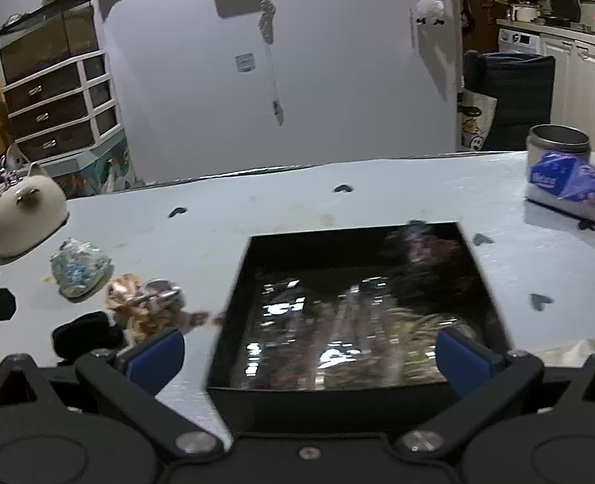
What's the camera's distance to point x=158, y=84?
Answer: Around 1150 millimetres.
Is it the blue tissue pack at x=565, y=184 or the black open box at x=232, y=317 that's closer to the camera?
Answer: The black open box is in front.
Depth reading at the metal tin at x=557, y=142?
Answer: 476 millimetres, roughly.
